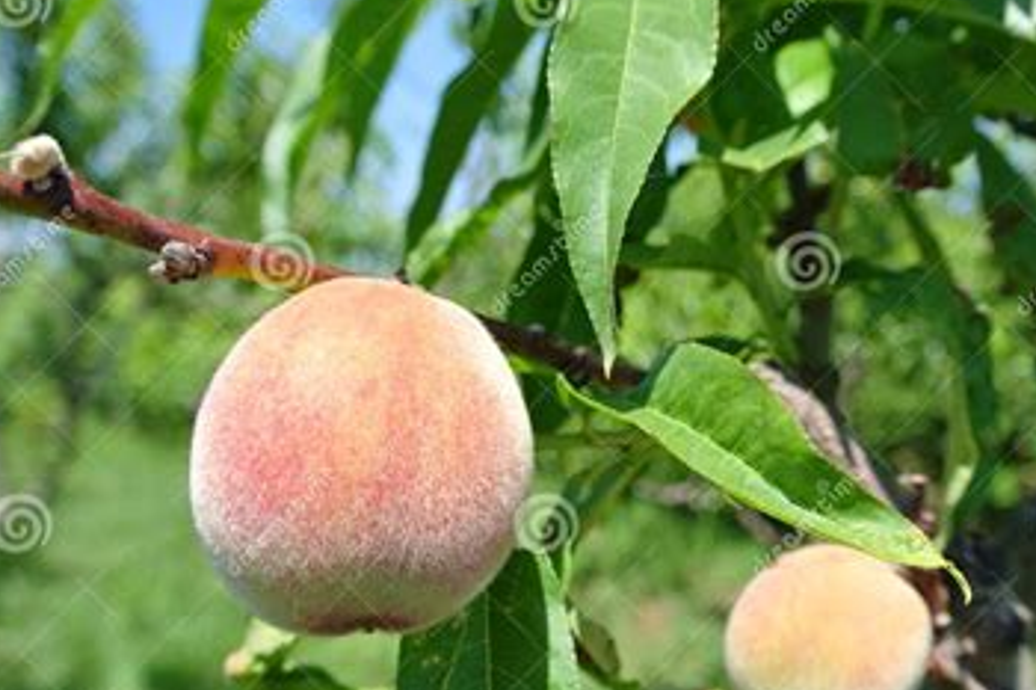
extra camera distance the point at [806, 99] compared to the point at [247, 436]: 92mm
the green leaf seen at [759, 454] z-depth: 422mm
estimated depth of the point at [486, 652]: 475mm
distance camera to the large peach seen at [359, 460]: 418mm
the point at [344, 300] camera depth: 439mm
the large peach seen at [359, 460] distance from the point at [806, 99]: 153mm
